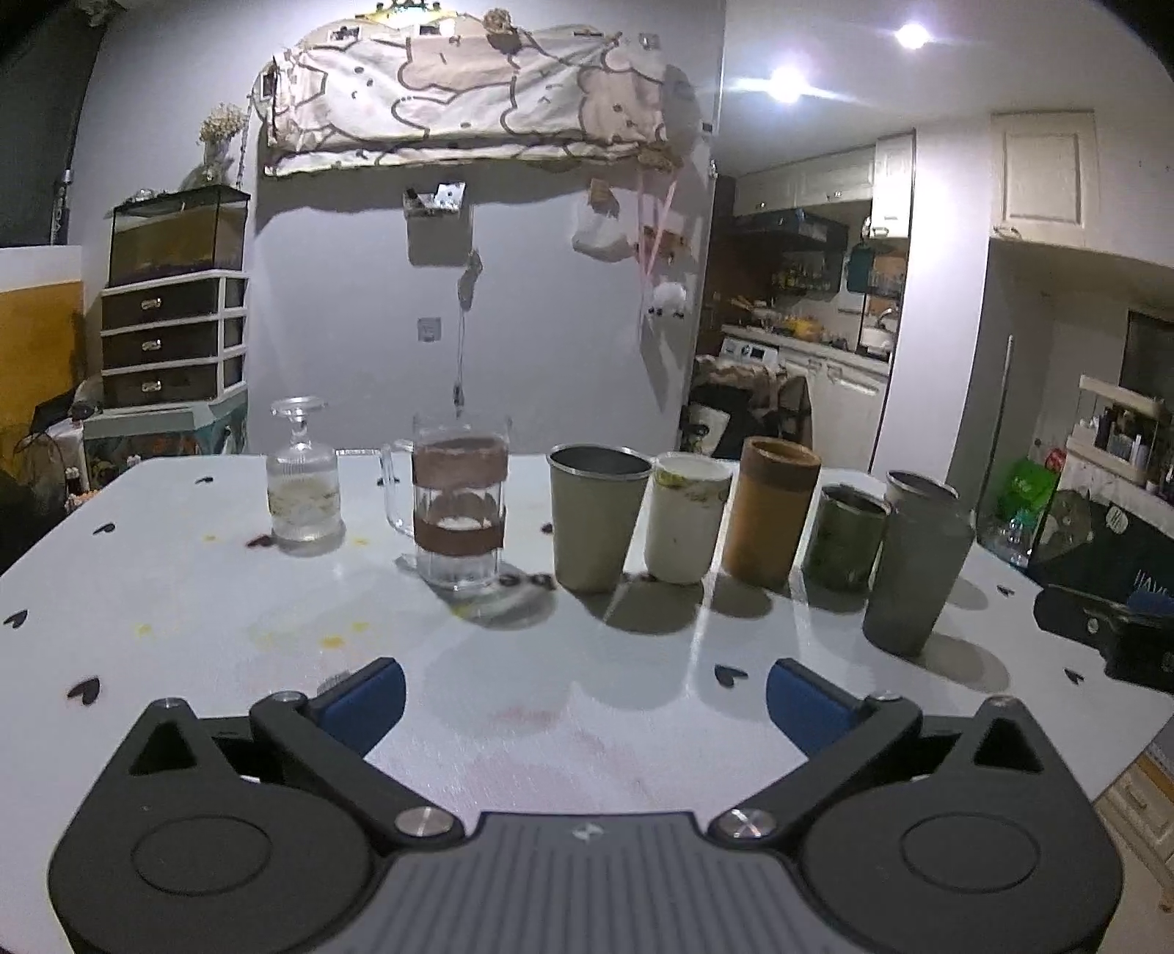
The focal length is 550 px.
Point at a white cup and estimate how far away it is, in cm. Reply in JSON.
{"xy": [690, 485], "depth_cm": 41.3}
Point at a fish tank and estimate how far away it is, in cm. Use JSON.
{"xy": [177, 233], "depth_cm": 78.2}
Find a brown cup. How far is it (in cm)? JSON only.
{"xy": [780, 472], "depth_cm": 42.9}
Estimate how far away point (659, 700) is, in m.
0.327
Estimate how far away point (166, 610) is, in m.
0.327
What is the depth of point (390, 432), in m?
1.273
